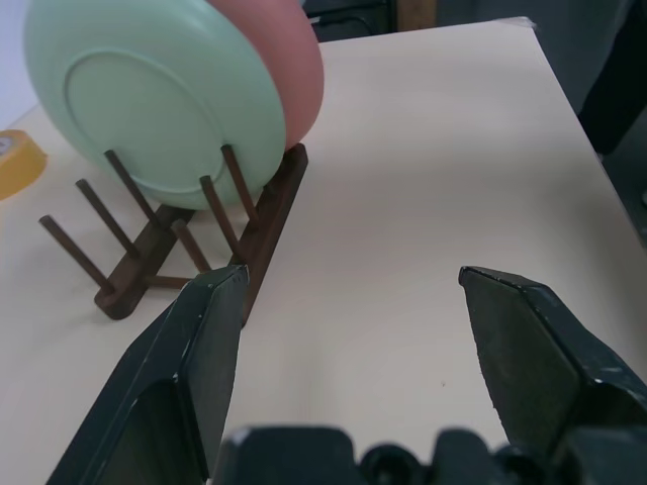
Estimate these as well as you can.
Prompt: does the spot at pixel x=489, y=31 exceed 35 cm in distance from the camera
Response: yes

Prompt: The spot at pixel x=67, y=52 nearer to the lens than the spot at pixel x=2, y=205?
Response: yes

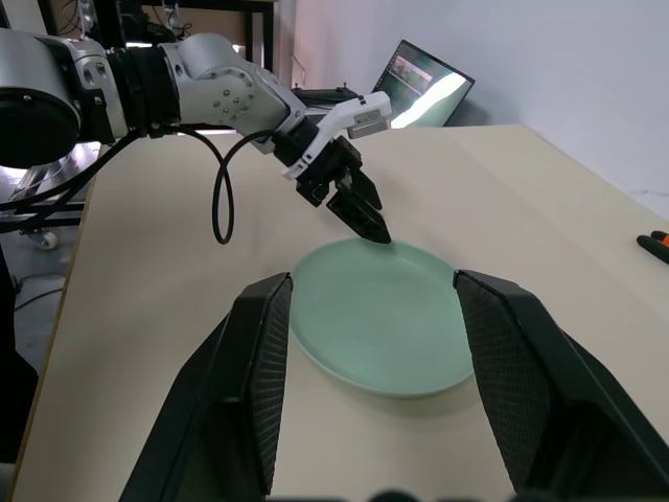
Prompt: does the spot at pixel x=107, y=252 exceed 100 cm in distance from the camera
Response: no

Prompt: The spot at pixel x=368, y=265 nearer to the lens than the spot at pixel x=364, y=329?
Response: no

